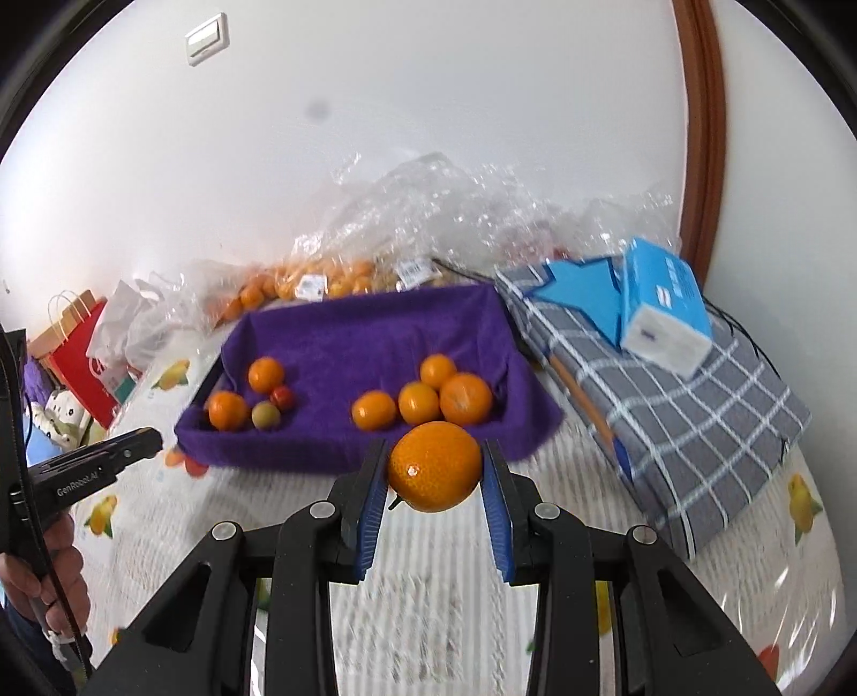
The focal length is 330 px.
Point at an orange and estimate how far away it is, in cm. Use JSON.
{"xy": [435, 464], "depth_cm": 9.9}
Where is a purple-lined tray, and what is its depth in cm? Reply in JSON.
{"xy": [340, 349], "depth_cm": 36.2}
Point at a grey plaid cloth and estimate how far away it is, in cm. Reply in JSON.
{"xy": [703, 440], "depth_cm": 19.4}
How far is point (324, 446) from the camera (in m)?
0.230
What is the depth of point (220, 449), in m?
0.244
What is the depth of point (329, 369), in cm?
33.7
